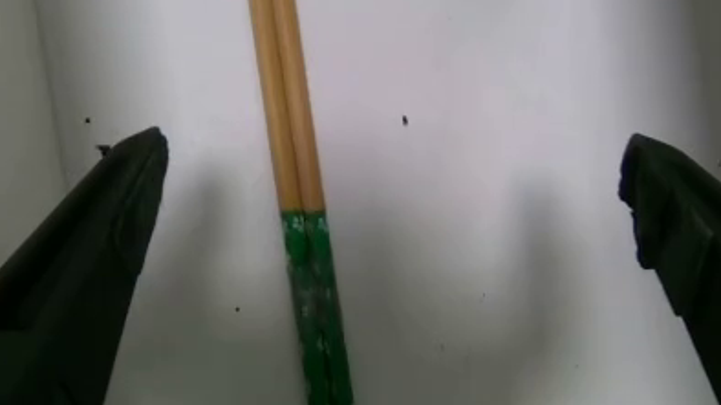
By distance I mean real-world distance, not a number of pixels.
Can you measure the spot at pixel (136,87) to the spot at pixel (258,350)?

8.3 cm

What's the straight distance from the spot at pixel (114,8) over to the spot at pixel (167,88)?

2.6 cm

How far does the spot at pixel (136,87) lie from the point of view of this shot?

16.3 cm

